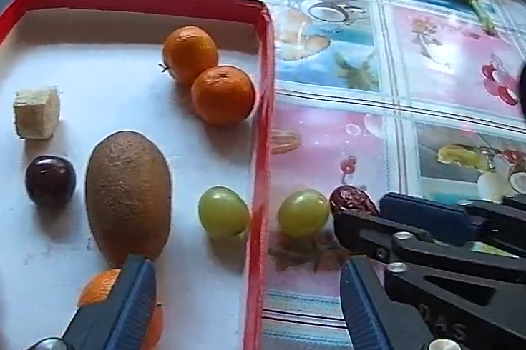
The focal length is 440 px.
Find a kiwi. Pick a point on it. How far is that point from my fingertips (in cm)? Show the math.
Where the fingertips would meet: at (247, 265), depth ~ 13.1 cm
Kiwi: at (128, 196), depth ~ 17.3 cm
Forward = object depth - fingertip depth = 17.3 - 13.1 = 4.2 cm
Right of the fingertips ~ -4.8 cm
Down from the fingertips ~ -1.6 cm
Straight-line distance = sqrt(forward**2 + right**2 + down**2) = sqrt(4.2**2 + (-4.8)**2 + (-1.6)**2) = 6.6 cm
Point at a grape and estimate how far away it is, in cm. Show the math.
Location: (223, 212)
Edges: (215, 185), (231, 239)
Size in pixels = sqrt((231 - 215)**2 + (239 - 185)**2) = 56 px
Actual size ~ 2.6 cm
Distance = focal length * actual size / size in pixels = 440 * 2.6 / 56 = 20.4 cm
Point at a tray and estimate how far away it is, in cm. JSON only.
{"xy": [23, 11], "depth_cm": 29.9}
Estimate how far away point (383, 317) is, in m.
0.089
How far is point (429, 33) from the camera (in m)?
0.336
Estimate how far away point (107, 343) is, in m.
0.081
